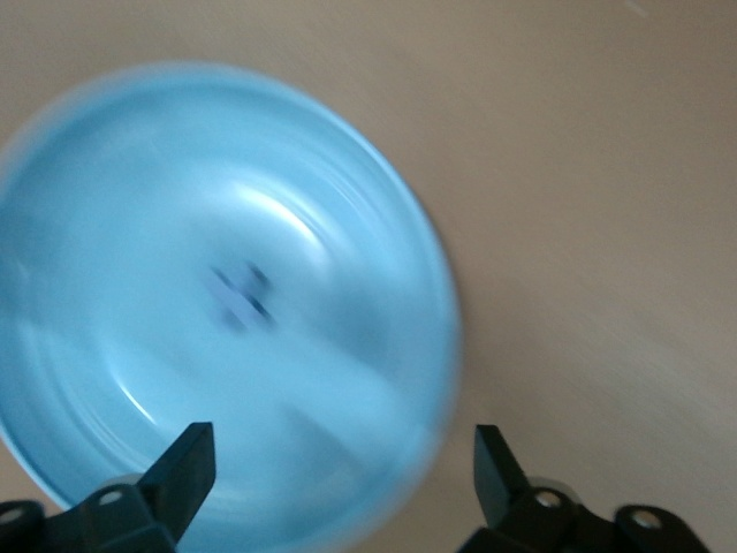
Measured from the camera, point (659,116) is 0.171 meters away.
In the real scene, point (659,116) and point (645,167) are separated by 0.019 meters, point to point.
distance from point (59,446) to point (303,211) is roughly 0.148 meters
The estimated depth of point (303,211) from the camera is 0.183 meters.
